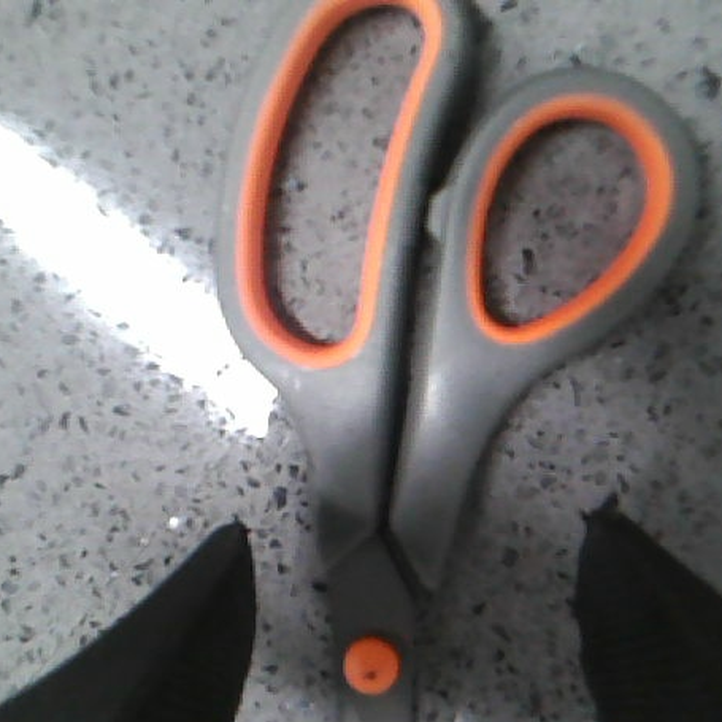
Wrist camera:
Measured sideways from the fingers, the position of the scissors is 5 mm left.
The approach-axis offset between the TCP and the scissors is 21 mm.
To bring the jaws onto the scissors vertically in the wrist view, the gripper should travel 9 mm up.
